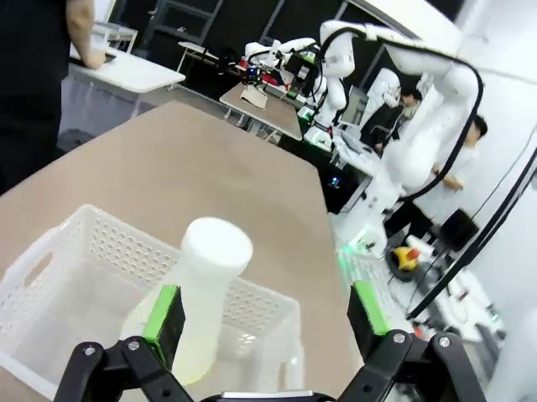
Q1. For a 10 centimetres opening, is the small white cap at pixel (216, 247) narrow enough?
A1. Yes

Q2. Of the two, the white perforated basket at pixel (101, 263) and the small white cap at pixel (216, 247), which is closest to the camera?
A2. The small white cap

